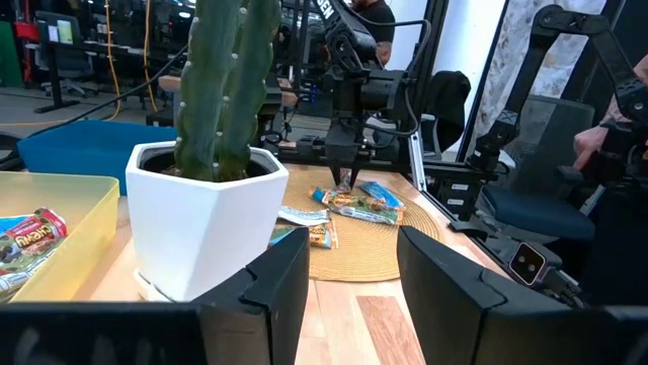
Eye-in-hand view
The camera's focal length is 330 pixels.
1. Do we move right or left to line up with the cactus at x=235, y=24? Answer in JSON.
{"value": "left"}
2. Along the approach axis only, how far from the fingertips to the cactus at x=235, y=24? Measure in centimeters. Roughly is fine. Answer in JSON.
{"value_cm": 17}
